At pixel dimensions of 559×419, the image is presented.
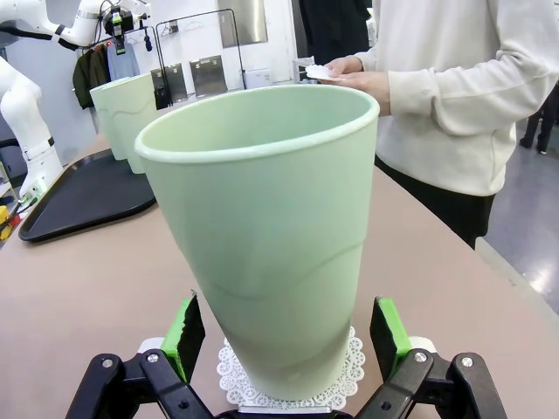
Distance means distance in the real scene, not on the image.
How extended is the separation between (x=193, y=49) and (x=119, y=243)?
13.083 feet

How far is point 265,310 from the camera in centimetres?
11.0

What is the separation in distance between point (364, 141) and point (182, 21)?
423.1cm

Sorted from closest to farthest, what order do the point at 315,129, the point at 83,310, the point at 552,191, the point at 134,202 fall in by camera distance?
the point at 315,129 < the point at 83,310 < the point at 134,202 < the point at 552,191

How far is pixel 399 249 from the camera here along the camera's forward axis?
0.275 meters

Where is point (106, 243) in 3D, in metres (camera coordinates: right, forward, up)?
(-0.208, 0.338, -0.026)

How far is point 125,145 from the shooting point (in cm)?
46.7

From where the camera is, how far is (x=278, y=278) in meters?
0.099

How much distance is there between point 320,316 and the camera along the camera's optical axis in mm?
119

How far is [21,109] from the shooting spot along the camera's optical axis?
619 mm

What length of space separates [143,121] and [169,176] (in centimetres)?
43.7

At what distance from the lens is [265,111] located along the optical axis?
14.7 centimetres

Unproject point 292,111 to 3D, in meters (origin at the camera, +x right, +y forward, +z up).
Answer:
(0.005, 0.144, 0.052)

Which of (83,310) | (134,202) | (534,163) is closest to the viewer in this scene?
(83,310)

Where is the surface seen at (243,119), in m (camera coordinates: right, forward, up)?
(-0.018, 0.148, 0.050)

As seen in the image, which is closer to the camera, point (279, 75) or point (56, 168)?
point (56, 168)

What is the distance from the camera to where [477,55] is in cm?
40.2

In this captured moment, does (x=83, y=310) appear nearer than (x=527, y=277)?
Yes

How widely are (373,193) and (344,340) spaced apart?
242 millimetres

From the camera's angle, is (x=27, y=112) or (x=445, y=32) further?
(x=27, y=112)

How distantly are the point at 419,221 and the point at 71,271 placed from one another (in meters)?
0.382

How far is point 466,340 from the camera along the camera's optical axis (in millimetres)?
184

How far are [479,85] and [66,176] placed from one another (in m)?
0.780
